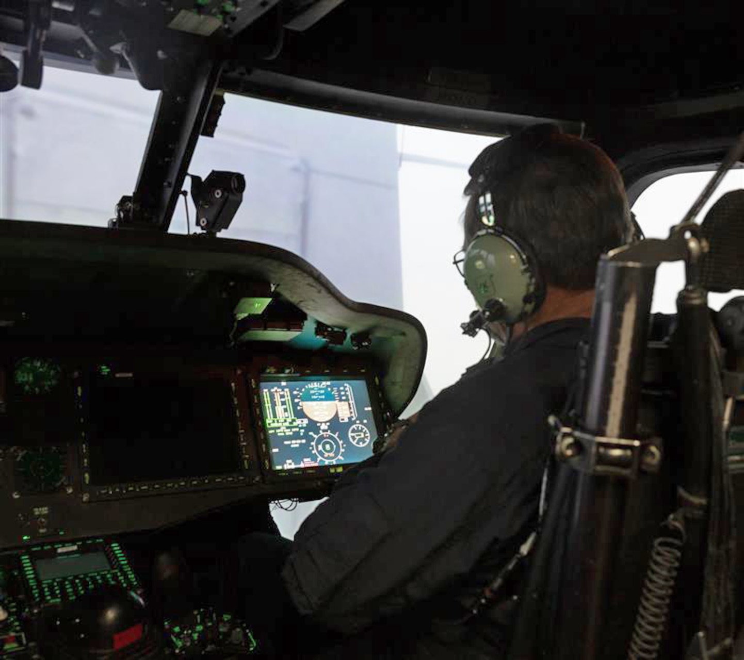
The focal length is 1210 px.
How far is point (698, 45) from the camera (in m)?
1.805
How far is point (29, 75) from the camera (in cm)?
120.9
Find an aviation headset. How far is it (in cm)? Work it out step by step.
Position in the image: (499, 246)
Edge pixels: (498, 320), (516, 134)
Apparent size = √((516 - 498)² + (320 - 134)²) = 187 px
Actual size ≈ 19.6 cm
Depth = focal length · actual size / apparent size = 1210 · 19.6 / 187 = 126.8 cm
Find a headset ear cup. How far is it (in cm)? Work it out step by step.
Position in the image: (503, 276)
Edge pixels: (478, 232), (525, 317)
Apparent size = √((525 - 478)² + (317 - 232)²) = 97 px
Actual size ≈ 10.2 cm
Depth = focal length · actual size / apparent size = 1210 · 10.2 / 97 = 127.2 cm
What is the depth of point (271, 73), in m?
1.679
